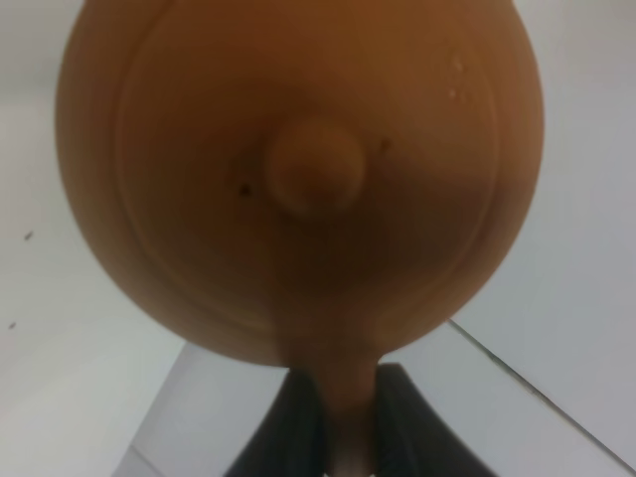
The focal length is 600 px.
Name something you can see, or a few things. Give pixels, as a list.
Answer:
- brown teapot (299,169)

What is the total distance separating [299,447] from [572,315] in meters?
0.410

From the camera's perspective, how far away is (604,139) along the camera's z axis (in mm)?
394

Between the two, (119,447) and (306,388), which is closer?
(306,388)

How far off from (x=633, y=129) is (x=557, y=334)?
16.0 cm

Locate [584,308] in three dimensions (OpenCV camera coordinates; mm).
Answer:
(197, 48, 443)

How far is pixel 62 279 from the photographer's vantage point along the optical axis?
257 millimetres

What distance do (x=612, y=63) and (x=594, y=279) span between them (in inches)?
5.93

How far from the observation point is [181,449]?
24.33 inches

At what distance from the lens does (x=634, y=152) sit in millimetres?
391

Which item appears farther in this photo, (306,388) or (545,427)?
(545,427)

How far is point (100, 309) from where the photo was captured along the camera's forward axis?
0.307m

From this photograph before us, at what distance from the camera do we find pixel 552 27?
0.377 meters

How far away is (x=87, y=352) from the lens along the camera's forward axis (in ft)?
1.082

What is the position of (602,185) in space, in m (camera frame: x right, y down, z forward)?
(0.193, -0.038, 0.407)

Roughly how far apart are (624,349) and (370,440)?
405 mm

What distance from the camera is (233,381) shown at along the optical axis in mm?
565

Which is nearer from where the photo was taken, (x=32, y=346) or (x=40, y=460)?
(x=32, y=346)
